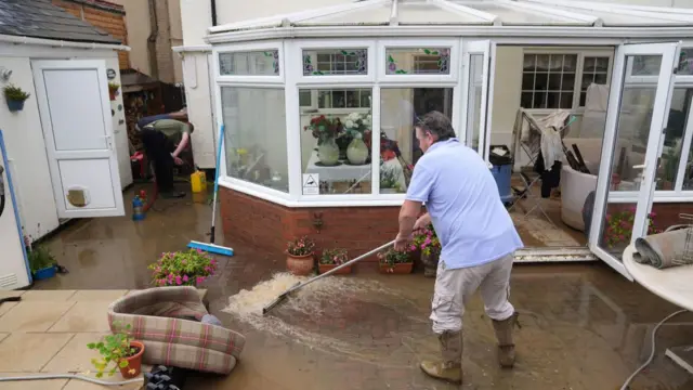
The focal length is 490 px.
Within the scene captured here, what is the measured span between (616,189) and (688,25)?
182cm

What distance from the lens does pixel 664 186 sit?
18.6ft

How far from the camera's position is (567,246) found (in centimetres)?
592

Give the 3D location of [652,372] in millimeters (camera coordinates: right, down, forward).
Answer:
(2362, 1367, 3779)

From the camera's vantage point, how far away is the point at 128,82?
11.0 metres

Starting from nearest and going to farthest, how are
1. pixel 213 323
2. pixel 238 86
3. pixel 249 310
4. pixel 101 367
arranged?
pixel 101 367 → pixel 213 323 → pixel 249 310 → pixel 238 86

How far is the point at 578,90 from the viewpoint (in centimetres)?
953

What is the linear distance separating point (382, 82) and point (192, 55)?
5301mm

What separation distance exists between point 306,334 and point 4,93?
187 inches

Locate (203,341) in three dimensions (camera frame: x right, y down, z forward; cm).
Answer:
(-102, 104, 348)

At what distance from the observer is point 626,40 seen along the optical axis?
5.20 meters

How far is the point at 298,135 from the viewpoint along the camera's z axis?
546 cm

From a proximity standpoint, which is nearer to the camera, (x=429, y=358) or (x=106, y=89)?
(x=429, y=358)

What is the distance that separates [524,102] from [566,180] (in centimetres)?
353

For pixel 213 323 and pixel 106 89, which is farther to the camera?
pixel 106 89

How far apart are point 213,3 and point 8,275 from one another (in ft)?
18.7

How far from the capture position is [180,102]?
1395 cm

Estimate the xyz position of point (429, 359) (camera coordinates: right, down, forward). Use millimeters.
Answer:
(671, 1328, 3963)

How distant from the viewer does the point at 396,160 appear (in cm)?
562

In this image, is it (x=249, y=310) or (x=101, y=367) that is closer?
(x=101, y=367)

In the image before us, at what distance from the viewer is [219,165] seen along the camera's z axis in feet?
21.5

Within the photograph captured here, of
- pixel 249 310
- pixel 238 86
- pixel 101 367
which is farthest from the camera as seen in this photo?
pixel 238 86

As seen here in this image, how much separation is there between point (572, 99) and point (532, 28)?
5239 mm
